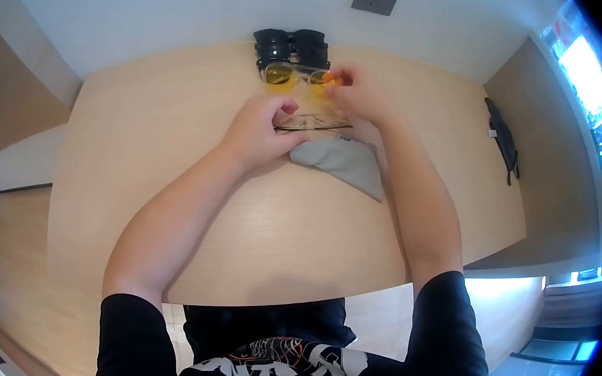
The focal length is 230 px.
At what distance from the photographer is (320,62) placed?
15.83 inches

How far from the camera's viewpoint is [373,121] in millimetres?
307

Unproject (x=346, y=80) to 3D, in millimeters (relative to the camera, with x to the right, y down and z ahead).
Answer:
(80, -179, 354)

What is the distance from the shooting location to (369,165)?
14.06 inches

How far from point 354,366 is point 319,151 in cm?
29.6

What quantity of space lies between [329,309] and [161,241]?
436 millimetres

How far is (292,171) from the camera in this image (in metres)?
0.347

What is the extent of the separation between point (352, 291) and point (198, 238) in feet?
0.766

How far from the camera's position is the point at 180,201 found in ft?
0.839

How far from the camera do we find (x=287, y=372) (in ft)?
0.722

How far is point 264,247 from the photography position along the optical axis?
30.8 cm

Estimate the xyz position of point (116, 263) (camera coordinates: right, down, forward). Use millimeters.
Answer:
(-212, 89, 196)

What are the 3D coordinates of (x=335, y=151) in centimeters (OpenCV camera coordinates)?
(5.3, -5.6, 34.7)

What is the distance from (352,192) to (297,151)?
10.5 centimetres

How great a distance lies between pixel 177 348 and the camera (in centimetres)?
82.5

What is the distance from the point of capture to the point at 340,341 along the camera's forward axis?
1.534 ft
